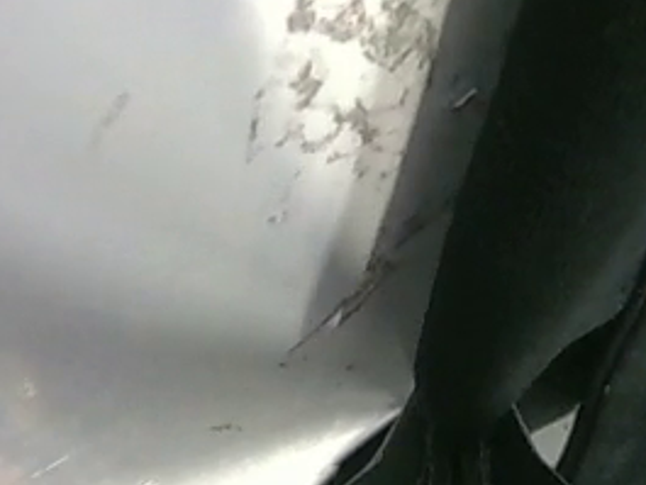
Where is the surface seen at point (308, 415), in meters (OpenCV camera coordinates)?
(-0.002, 0.023, 0.127)

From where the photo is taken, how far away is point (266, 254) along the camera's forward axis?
0.083m

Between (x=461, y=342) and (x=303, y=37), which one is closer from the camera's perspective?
(x=303, y=37)

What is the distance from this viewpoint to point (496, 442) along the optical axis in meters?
0.110

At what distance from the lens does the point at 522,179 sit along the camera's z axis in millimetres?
86

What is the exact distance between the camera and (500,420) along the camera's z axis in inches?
4.66

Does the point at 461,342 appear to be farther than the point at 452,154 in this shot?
Yes

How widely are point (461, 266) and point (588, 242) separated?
14mm

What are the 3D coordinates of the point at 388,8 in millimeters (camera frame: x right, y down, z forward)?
(4, -15, 62)

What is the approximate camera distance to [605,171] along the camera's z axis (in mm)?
85

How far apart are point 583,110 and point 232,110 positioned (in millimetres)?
31

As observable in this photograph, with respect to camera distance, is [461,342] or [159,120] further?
[461,342]

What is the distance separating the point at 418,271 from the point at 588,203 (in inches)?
0.89

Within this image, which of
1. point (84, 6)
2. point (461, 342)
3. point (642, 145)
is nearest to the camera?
point (84, 6)

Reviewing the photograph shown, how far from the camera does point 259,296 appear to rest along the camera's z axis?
0.089 metres

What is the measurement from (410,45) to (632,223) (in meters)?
0.039

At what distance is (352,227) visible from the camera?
3.42 inches

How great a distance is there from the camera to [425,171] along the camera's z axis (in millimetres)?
85

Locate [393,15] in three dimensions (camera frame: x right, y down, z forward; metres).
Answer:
(0.005, -0.015, 0.063)

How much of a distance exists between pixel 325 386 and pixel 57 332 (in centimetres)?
5.1

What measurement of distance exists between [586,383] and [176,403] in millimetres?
71

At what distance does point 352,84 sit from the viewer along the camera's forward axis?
2.66 inches

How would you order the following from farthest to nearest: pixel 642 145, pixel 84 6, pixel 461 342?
pixel 461 342
pixel 642 145
pixel 84 6
